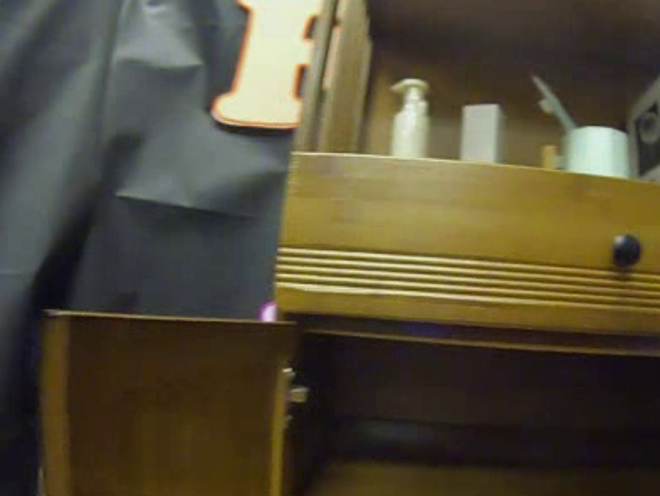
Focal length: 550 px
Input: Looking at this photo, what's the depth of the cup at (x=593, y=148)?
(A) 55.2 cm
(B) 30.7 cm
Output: (A) 55.2 cm
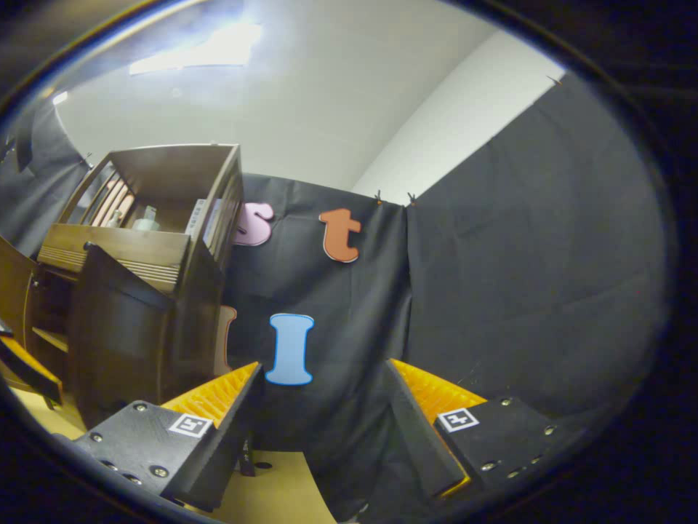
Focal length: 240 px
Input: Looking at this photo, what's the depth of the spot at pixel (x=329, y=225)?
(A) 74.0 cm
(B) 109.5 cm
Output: (B) 109.5 cm
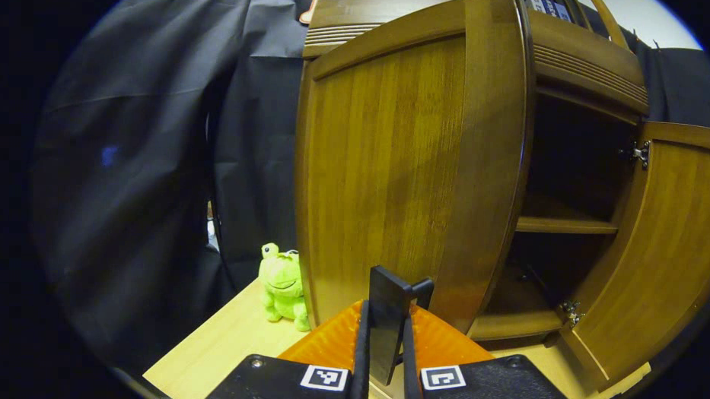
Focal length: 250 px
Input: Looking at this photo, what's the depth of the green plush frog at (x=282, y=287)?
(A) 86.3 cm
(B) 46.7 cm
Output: (B) 46.7 cm
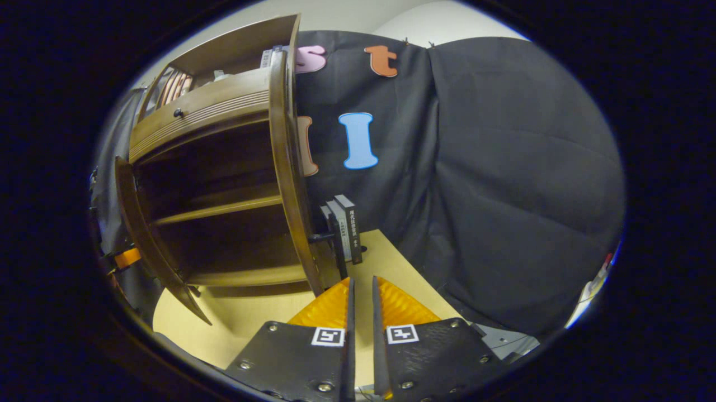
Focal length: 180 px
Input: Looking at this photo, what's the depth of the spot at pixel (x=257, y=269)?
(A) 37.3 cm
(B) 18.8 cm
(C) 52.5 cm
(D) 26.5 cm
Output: (C) 52.5 cm
